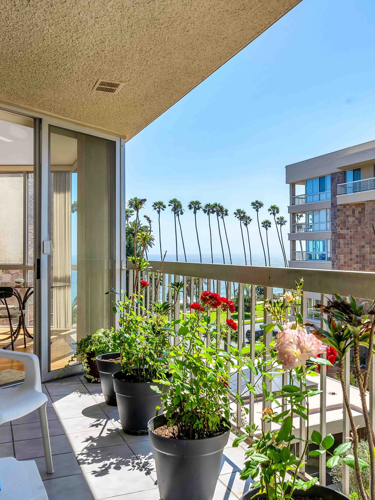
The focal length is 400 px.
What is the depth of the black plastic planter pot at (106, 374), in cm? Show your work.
Opposite edges: (108, 352), (111, 405)
Actual span ≈ 38.1 cm
Apparent span = √((111 − 108)² + (405 − 352)²) = 53 px
Distance = focal length × actual span / apparent span = 400 × 38.1 / 53 = 287.5 cm
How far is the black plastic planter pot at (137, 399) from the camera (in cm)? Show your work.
Opposite edges: (124, 374), (124, 431)
Actual span ≈ 34.2 cm
Apparent span = 431 − 374 = 57 px
Distance = focal length × actual span / apparent span = 400 × 34.2 / 57 = 240.0 cm
